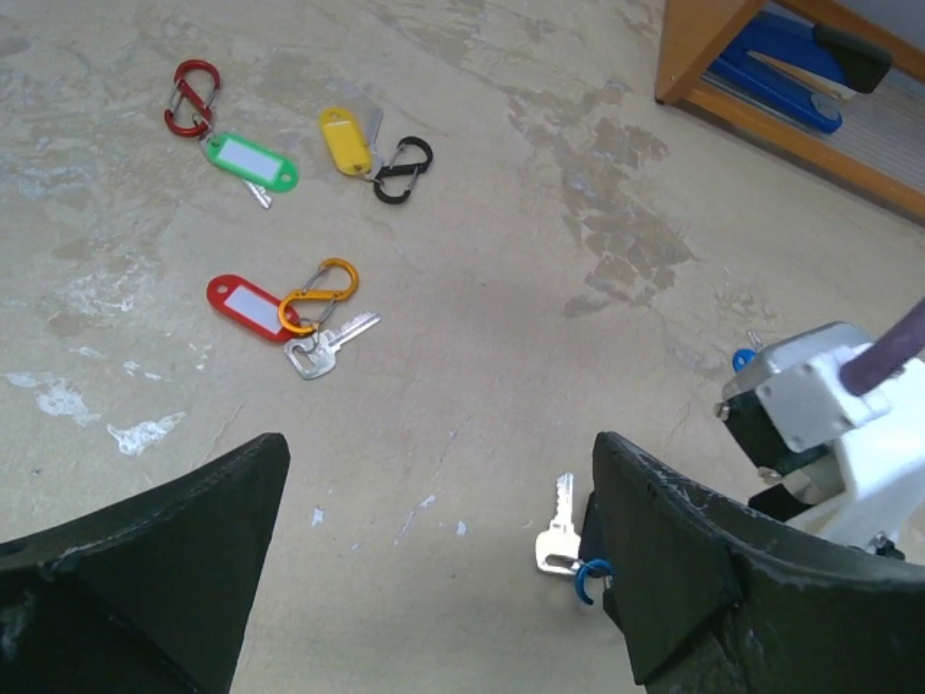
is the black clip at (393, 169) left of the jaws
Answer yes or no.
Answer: Yes.
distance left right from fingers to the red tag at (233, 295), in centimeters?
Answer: Left by 11.0 cm.
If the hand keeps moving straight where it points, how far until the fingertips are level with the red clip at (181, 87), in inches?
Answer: 9.2 in.
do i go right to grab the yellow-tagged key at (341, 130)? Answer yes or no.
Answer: No.
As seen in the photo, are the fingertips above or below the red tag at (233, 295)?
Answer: Below.
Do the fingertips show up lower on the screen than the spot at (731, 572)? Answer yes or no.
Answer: No.
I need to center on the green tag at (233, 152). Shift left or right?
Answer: Left.
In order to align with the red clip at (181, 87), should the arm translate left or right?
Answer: Left.
